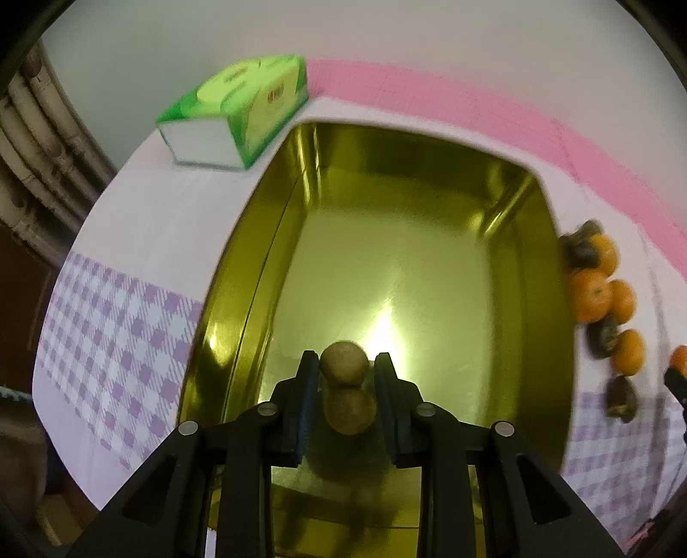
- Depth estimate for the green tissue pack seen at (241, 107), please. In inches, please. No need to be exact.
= 6
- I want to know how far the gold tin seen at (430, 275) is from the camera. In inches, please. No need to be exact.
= 6
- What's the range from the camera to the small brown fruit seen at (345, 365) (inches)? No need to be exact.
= 5
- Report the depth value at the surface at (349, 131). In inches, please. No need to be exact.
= 6
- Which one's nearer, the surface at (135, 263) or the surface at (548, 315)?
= surface at (548, 315)
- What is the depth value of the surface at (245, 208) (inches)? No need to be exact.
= 5
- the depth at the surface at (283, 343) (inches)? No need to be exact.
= 6
